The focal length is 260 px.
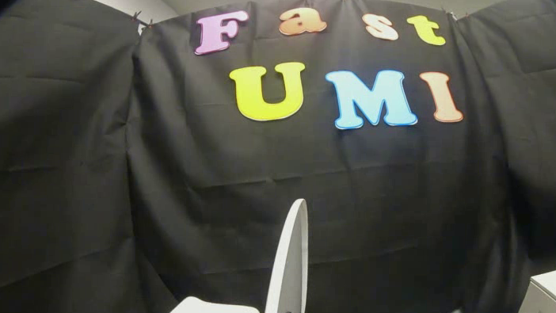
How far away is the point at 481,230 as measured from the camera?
91.0 centimetres

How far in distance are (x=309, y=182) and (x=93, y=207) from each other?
2.908 feet

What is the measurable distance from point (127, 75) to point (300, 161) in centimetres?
100.6

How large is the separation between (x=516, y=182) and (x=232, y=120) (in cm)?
129.6

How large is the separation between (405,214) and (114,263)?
1.24 m

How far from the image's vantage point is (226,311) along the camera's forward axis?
0.42m

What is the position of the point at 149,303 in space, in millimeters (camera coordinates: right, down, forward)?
(-624, 725, 909)

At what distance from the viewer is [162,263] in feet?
3.26

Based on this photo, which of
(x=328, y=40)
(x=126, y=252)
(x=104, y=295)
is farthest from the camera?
(x=328, y=40)

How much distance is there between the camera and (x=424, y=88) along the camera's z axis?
1023mm

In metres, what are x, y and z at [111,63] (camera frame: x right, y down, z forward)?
(-0.797, -0.577, 0.998)

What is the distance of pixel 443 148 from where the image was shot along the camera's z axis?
973 mm

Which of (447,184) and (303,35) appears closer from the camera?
(447,184)

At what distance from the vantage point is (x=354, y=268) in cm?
92.2

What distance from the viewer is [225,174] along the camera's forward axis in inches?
40.57

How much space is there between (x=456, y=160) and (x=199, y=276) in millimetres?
1282

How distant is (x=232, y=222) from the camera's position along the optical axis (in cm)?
99.8

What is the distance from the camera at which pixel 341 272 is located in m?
0.92

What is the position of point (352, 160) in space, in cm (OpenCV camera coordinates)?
(29.2, 1.1, 99.3)

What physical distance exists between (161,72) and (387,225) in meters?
1.30

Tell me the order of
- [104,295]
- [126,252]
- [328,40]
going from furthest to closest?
[328,40] → [126,252] → [104,295]

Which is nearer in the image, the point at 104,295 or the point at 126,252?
the point at 104,295
